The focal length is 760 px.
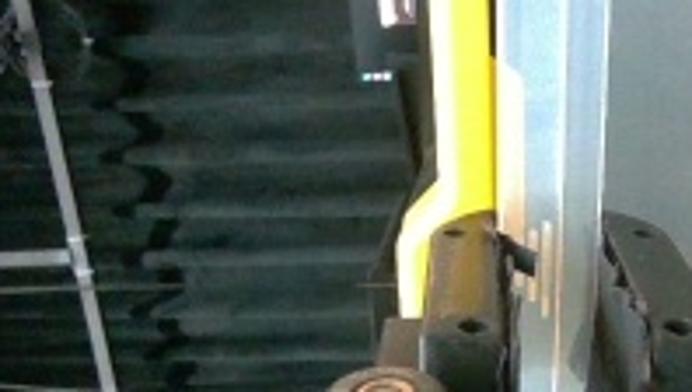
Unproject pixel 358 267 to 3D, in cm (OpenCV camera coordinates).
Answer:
(4.3, 21.0, 222.3)

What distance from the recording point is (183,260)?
2.286 metres

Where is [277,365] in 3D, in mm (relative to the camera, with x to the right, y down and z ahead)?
(-197, 514, 2322)

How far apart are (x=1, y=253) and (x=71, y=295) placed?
0.727ft

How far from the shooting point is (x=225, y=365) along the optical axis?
2344mm

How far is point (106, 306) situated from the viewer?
2.351m

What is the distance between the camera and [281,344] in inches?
90.89

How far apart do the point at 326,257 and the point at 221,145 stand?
0.425 meters

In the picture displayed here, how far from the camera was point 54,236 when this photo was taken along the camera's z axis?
2329 millimetres

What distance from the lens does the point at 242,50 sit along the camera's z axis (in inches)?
84.32

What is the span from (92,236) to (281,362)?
64.6 cm

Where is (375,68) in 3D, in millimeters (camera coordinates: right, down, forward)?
(79, -303, 1859)

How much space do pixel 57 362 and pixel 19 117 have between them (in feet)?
2.400

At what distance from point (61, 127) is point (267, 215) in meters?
0.602

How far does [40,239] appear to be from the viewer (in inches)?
92.06

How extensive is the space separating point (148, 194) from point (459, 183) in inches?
87.80

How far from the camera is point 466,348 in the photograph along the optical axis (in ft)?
0.242

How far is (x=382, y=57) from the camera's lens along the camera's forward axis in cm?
185.0
